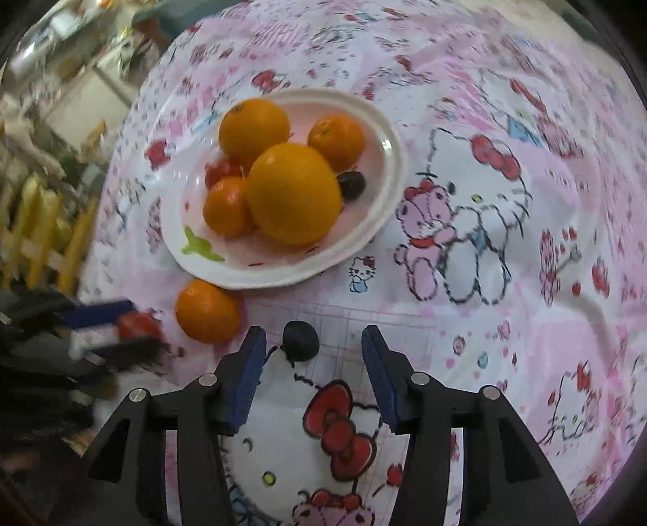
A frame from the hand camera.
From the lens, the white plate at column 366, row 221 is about 0.143 m away.
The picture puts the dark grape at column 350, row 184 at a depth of 0.159 m.
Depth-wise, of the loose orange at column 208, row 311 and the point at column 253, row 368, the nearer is the point at column 253, row 368.
